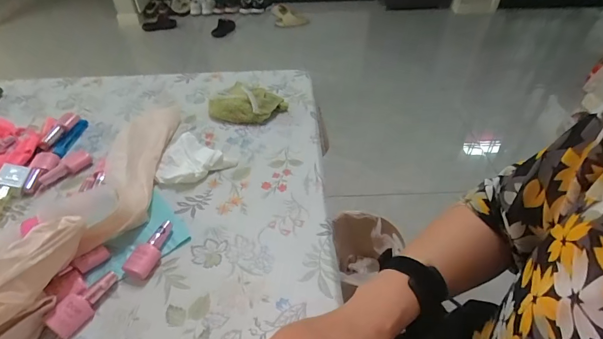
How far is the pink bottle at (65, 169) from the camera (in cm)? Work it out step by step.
Edge pixels: (38, 183), (90, 154)
True size ≈ 8.7 cm
Size in the image = √((90 − 38)² + (183 − 154)²) = 60 px
Focal length ≈ 340 px
Depth = focal length × true size / size in the image = 340 × 8.7 / 60 = 49.3 cm
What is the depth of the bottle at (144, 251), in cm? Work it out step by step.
Edge pixels: (170, 221), (130, 276)
True size ≈ 8.0 cm
Size in the image = √((170 − 130)² + (276 − 221)²) = 68 px
Depth = focal length × true size / size in the image = 340 × 8.0 / 68 = 40.0 cm
